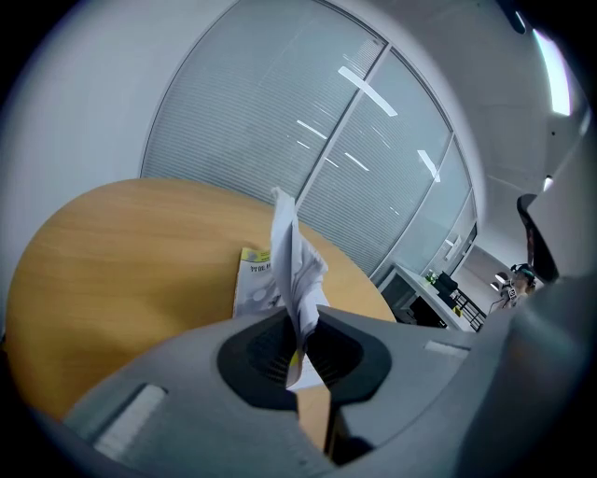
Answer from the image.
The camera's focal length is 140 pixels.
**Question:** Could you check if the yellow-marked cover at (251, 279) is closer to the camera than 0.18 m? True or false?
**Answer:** false

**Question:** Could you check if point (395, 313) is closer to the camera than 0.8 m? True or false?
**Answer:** false

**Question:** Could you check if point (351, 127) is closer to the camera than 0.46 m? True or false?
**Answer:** false

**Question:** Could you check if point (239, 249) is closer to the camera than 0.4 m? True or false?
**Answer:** true

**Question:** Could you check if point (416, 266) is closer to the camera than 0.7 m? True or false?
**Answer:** false

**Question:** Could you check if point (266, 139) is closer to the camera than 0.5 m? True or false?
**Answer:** false

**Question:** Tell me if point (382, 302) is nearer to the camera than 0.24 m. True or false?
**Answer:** false

